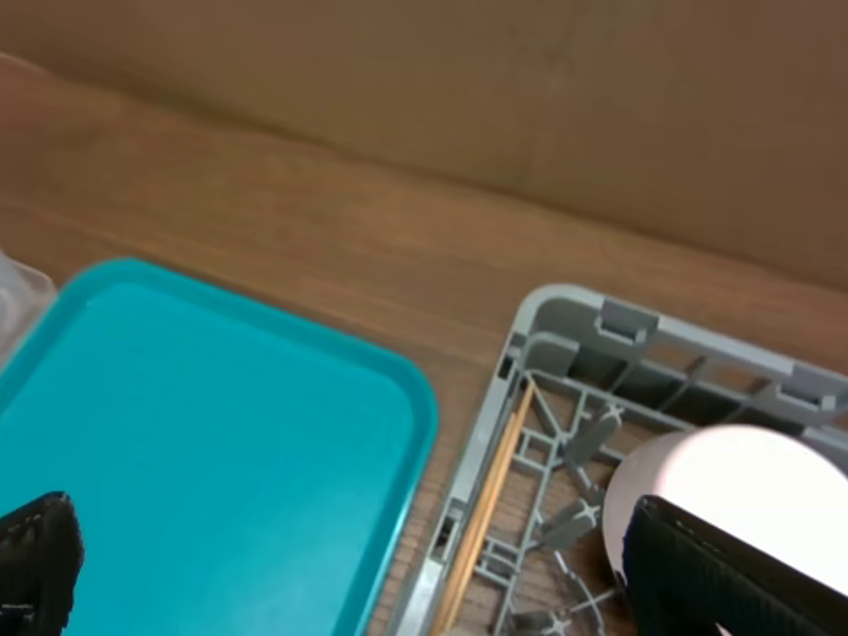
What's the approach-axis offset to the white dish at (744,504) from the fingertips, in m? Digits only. 0.13
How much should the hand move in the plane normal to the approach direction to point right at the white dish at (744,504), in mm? right by 178 and down by 114
